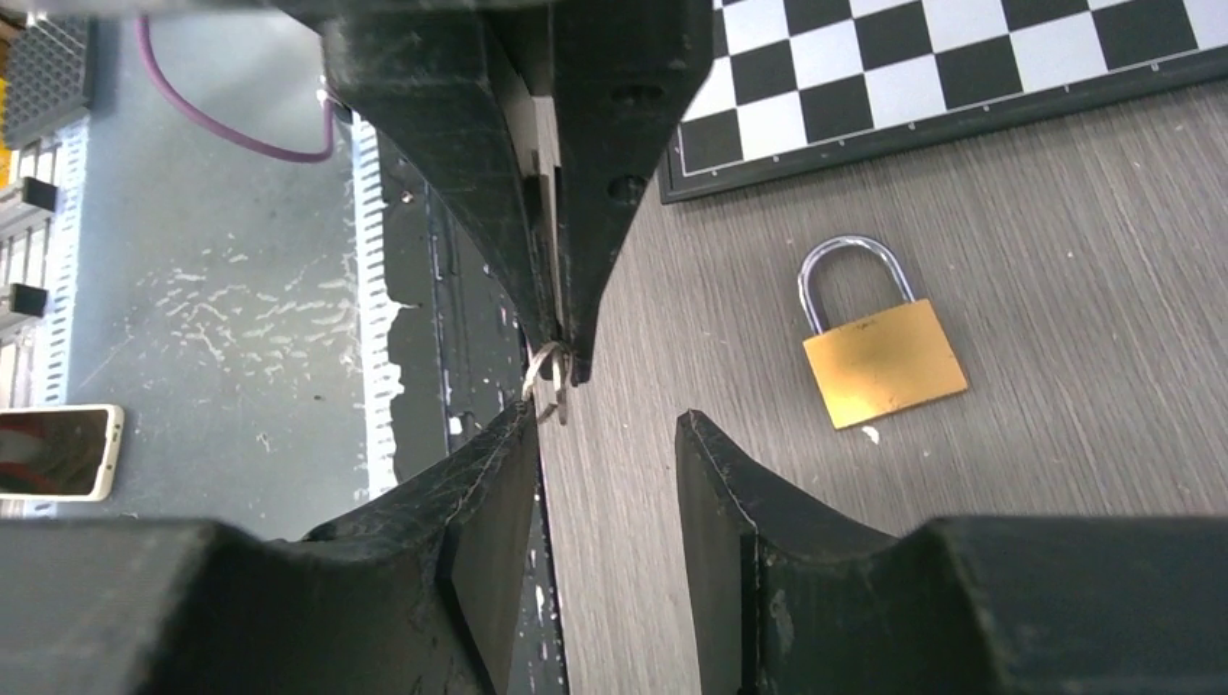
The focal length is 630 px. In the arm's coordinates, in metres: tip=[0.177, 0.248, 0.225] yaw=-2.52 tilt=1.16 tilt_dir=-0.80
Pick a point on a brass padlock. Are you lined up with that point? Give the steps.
Brass padlock: at (884, 362)
Going straight down, the gripper lands at: (739, 472)
Offset right in the picture ≈ 0.078 m
Offset up in the picture ≈ 0.052 m
Picture right, in the arm's axes = (cos(yaw), sin(yaw)) = (cos(-2.52), sin(-2.52)) = (-0.813, -0.582)
Picture up, in the arm's axes = (-sin(yaw), cos(yaw)) = (0.582, -0.813)
Move = offset right × picture right + offset up × picture up = 0.078 × (-0.813, -0.582) + 0.052 × (0.582, -0.813) = (-0.033, -0.088) m
Target = tip + move = (0.177, 0.248) + (-0.033, -0.088) = (0.144, 0.160) m
Distance to move = √((-0.033)² + (-0.088)²) = 0.094 m
Lined up (within 0.02 m)? 0.094 ≥ 0.02, so no
